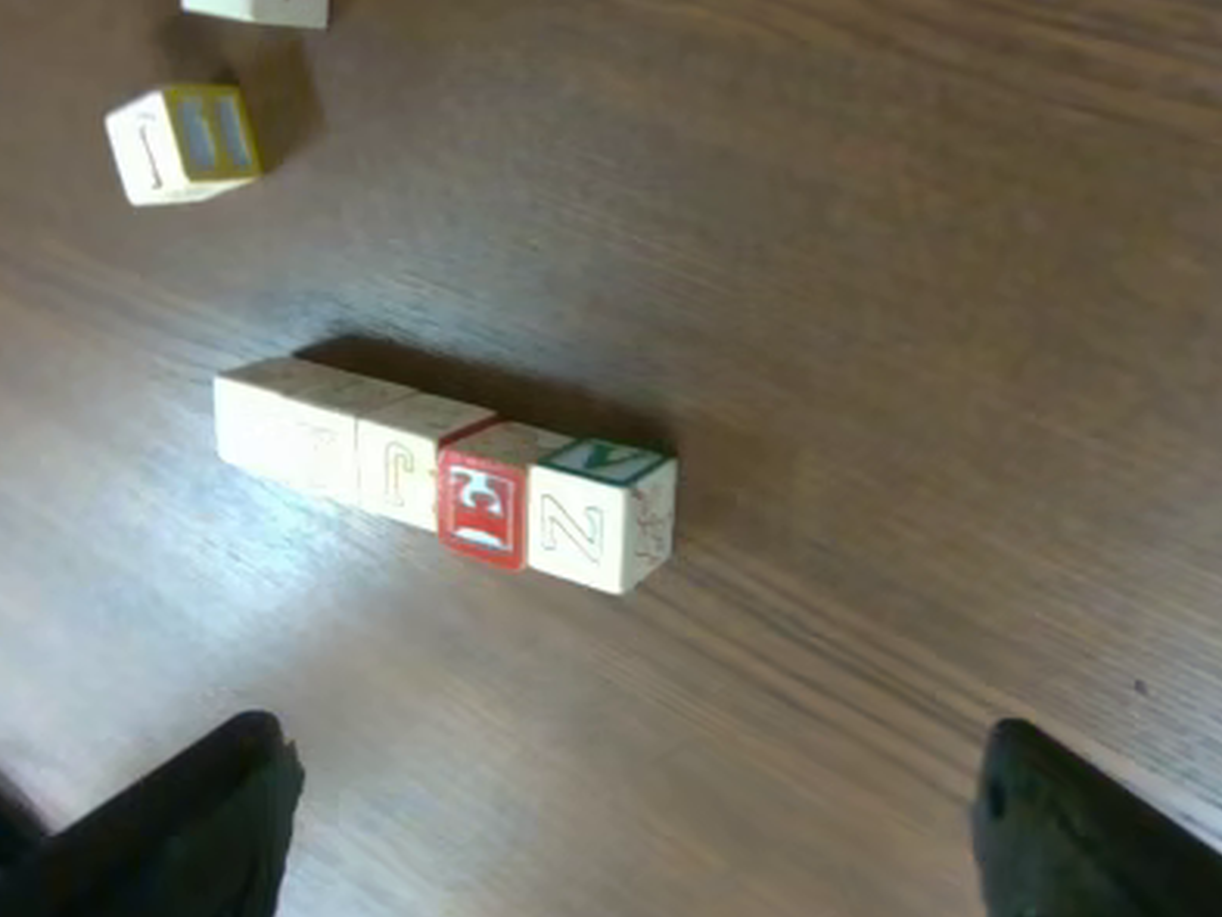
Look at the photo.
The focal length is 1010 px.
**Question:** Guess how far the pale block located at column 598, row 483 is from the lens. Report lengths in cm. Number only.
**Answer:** 25.7

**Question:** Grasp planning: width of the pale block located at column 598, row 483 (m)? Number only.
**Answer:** 0.038

